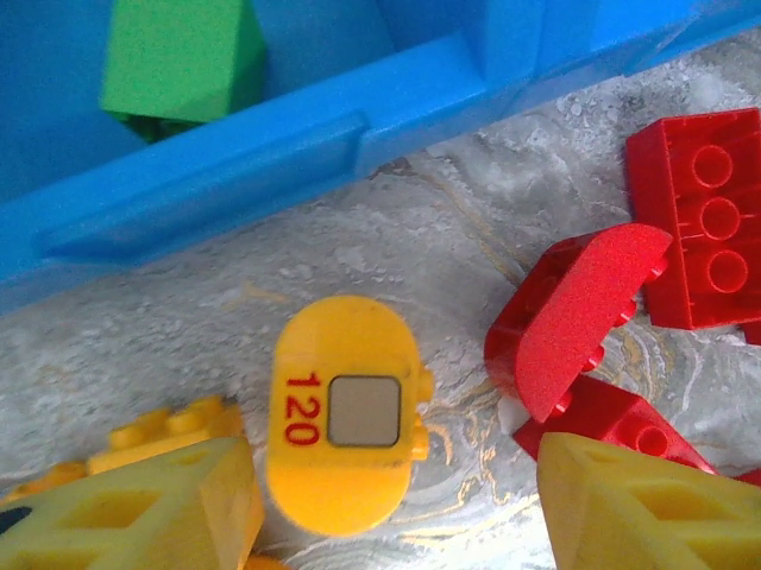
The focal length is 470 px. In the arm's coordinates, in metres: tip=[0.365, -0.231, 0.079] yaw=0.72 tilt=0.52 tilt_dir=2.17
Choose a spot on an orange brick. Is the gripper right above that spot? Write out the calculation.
Orange brick: at (344, 415)
Where the gripper would land: (385, 427)
Gap right in the image ≈ -0.011 m
Gap up in the image ≈ 0.003 m
Image right, in the arm's axes = (cos(yaw), sin(yaw)) = (cos(0.72), sin(0.72)) = (0.752, 0.659)
Image up, in the arm's axes = (-sin(yaw), cos(yaw)) = (-0.659, 0.752)
Move = gap right × image right + gap up × image up = -0.011 × (0.752, 0.659) + 0.003 × (-0.659, 0.752) = (-0.010, -0.005) m
Goal = tip + move = (0.365, -0.231) + (-0.010, -0.005) = (0.355, -0.236) m
Distance to move = √((-0.010)² + (-0.005)²) = 0.011 m
Lined up (within 0.02 m)? 0.011 < 0.02, so yes
